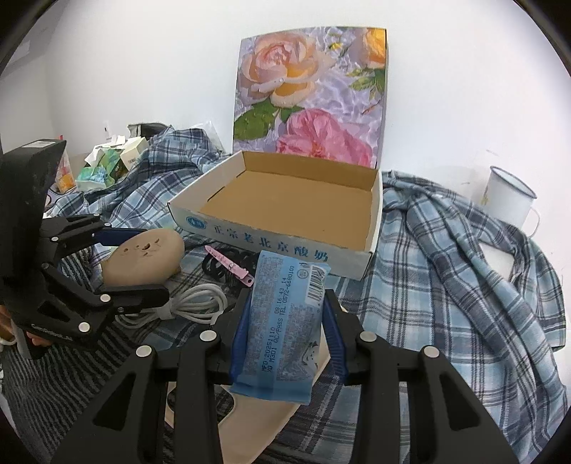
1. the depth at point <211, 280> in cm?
Roughly 20.4 cm.
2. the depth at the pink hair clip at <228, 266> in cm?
Roughly 19.6 cm.
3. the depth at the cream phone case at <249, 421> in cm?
Roughly 9.5 cm.
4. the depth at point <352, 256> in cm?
Roughly 17.9 cm.
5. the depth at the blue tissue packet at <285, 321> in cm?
Roughly 10.2 cm.
